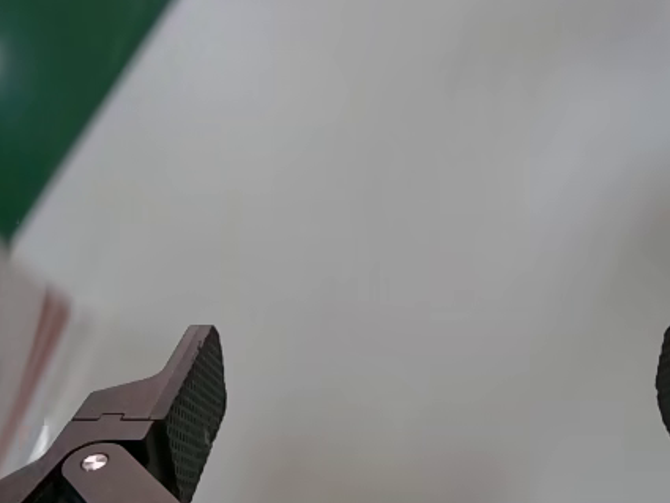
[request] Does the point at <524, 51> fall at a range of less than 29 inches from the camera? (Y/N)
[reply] Y
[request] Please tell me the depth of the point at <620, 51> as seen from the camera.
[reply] 19.8 inches
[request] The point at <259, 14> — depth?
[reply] 21.3 inches
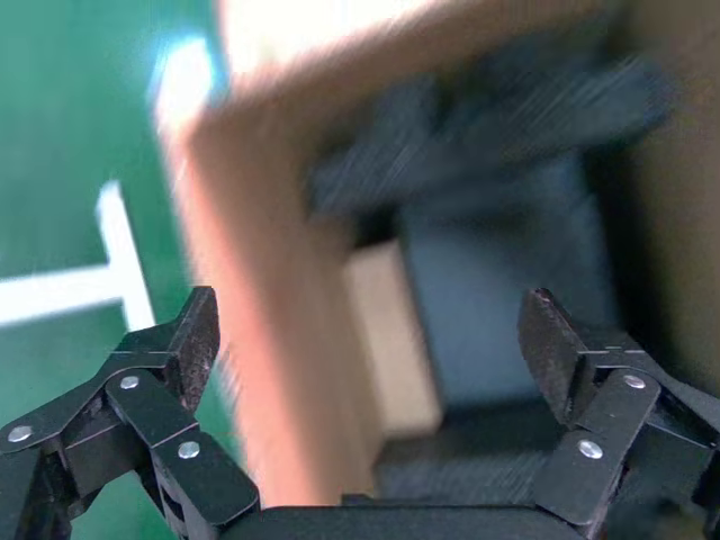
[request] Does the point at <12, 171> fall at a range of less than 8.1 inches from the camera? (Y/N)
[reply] N
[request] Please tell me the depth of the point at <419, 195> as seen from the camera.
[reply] 15.6 inches
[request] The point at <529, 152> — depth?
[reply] 14.4 inches
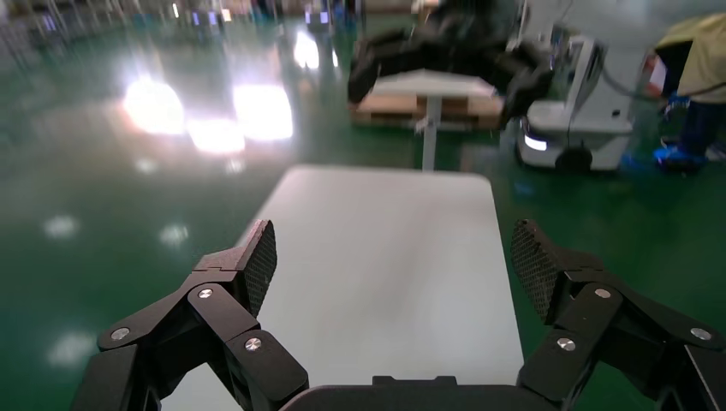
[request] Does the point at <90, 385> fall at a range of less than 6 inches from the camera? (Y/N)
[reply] Y
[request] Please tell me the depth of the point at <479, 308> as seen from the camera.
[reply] 24.5 inches
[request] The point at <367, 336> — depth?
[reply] 22.6 inches
